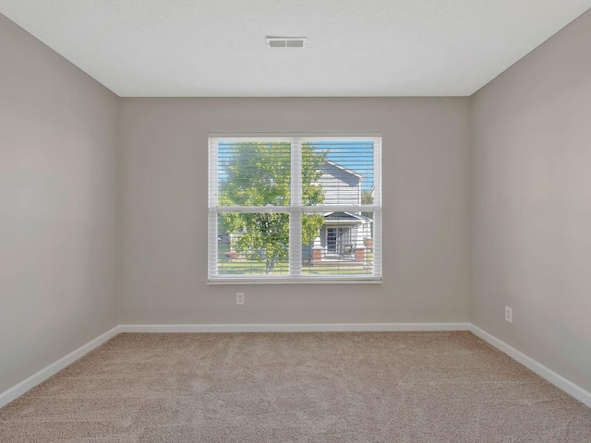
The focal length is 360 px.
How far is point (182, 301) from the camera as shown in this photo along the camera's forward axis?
3.78 metres

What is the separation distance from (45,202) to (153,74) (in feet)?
4.58

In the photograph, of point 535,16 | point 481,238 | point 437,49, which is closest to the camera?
point 535,16

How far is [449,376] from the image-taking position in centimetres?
272

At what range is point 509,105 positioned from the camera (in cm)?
312

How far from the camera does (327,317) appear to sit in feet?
12.5

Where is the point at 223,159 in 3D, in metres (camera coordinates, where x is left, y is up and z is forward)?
(0.76, 0.67, 3.83)

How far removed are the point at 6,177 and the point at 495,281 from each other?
13.1 feet

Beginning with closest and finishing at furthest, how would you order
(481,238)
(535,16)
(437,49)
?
(535,16)
(437,49)
(481,238)

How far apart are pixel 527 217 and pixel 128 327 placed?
3.90 metres

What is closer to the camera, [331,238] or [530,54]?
[530,54]

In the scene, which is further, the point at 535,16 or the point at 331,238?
the point at 331,238

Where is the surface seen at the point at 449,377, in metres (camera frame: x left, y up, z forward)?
(-1.15, -1.17, 2.68)

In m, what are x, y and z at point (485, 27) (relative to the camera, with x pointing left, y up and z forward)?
(-1.27, 1.30, 2.41)

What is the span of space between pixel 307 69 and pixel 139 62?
1.38m

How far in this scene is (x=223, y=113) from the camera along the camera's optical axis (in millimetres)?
3777

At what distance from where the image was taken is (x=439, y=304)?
12.5 ft

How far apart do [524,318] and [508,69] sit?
83.6 inches

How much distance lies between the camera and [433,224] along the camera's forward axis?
3793mm

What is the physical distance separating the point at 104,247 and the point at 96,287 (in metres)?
0.39

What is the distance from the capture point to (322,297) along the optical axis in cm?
380

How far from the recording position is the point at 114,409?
2.25 m

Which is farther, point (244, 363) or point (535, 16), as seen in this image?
point (244, 363)
